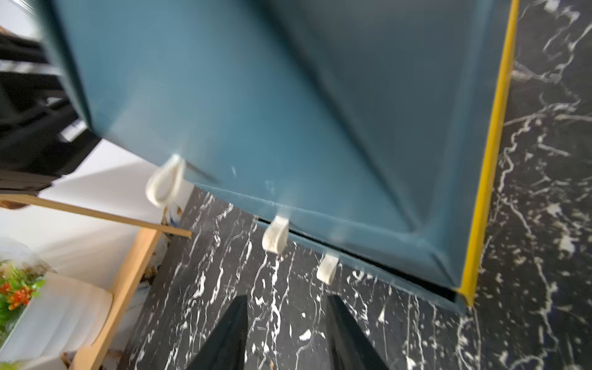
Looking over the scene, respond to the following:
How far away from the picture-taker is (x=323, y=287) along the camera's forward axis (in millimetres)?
226

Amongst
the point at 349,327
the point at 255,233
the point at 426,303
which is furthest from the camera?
the point at 255,233

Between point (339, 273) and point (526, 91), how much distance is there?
0.229m

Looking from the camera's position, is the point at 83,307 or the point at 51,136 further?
the point at 83,307

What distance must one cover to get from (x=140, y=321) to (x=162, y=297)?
89 mm

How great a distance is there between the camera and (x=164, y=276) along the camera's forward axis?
0.496 meters

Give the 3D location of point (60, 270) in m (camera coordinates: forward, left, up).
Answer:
(0.461, 0.506, -0.172)

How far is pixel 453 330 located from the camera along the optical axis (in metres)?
0.148

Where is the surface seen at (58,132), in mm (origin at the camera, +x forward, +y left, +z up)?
(102, 113, 25)

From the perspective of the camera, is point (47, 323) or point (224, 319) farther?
point (47, 323)

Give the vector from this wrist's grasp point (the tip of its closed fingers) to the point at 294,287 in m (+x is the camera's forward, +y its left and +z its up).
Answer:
(0.154, -0.009, -0.061)

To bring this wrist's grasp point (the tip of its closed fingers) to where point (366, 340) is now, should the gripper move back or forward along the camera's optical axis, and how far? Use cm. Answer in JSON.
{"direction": "back", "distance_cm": 3.0}

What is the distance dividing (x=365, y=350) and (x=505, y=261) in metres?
0.156

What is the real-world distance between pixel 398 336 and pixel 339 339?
0.426 feet

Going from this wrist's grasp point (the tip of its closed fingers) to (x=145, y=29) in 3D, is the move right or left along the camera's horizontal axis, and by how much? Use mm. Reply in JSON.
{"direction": "left", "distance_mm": 27}

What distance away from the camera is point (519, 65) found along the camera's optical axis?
0.192 meters

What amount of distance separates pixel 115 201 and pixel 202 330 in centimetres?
42.4

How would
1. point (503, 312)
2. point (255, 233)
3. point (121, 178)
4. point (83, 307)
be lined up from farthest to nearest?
point (121, 178)
point (83, 307)
point (255, 233)
point (503, 312)

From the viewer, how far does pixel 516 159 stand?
0.545 feet

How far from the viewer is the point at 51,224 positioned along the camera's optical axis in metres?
0.457

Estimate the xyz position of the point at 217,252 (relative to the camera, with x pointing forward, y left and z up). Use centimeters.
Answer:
(39.0, 13.0, -11.4)

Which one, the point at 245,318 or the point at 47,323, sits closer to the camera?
the point at 245,318

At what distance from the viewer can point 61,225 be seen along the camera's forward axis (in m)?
0.468

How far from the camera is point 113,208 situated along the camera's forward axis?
540mm

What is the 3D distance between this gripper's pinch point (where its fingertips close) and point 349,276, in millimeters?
138

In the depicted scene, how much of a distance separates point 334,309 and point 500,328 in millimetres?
133

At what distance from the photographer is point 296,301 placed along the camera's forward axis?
0.240 metres
